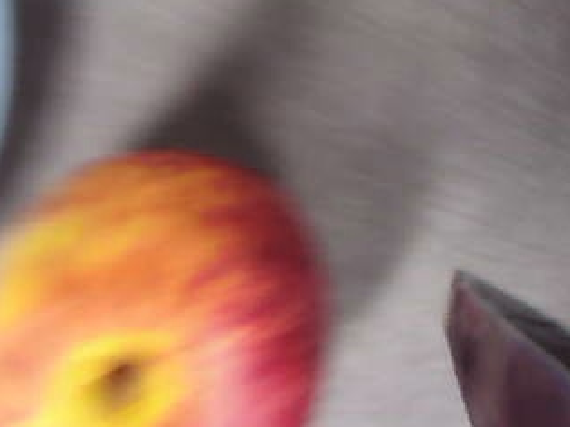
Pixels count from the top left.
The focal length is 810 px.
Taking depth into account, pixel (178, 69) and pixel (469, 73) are 7.0 centimeters apart.
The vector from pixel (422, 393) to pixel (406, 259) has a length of 3.4 centimeters.
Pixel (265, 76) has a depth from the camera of 19.7 centimeters.
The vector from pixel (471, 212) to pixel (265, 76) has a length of 6.0 centimeters.
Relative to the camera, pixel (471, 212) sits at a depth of 20.4 centimeters.
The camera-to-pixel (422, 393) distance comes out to 21.3 centimeters.
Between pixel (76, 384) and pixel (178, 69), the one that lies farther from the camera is pixel (178, 69).
